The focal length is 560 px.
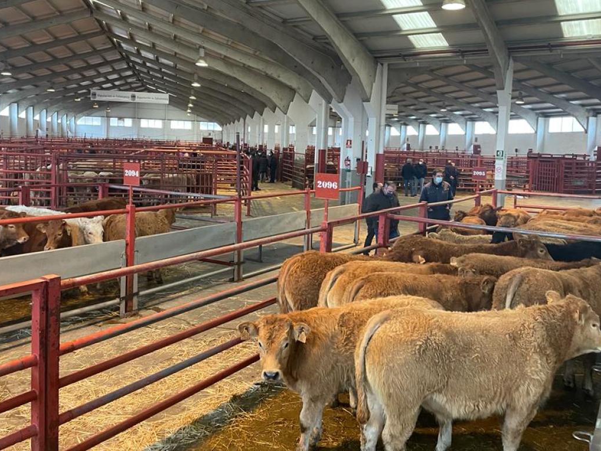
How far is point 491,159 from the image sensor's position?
94.8ft

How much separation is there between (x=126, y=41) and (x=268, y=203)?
14270mm

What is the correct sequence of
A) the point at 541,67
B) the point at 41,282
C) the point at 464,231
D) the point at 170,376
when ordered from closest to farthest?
1. the point at 41,282
2. the point at 170,376
3. the point at 464,231
4. the point at 541,67

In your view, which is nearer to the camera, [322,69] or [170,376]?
[170,376]

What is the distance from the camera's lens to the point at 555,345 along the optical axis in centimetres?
352

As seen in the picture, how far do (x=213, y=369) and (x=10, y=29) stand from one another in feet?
72.8

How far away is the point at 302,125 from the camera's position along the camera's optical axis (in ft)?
88.8

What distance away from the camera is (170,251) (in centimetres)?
736

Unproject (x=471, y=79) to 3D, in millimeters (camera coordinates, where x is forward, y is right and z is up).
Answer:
(25335, 7735, 6585)

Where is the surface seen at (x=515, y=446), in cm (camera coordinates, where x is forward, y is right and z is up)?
(345, 132, -136)

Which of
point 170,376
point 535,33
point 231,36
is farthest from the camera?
point 231,36

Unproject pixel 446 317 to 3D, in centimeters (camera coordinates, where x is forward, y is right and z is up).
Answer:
(346, 90, -57)

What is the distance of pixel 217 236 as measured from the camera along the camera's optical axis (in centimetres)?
822

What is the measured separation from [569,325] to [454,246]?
3.00m

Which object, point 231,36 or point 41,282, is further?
point 231,36

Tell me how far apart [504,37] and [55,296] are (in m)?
14.8

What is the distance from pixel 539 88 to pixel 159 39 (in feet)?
58.1

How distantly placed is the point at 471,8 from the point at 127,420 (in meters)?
11.8

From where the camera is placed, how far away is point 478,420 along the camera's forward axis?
166 inches

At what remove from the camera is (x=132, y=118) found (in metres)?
63.9

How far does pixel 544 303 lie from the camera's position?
4557 millimetres

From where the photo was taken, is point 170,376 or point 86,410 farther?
point 170,376

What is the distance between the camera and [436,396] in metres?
3.29
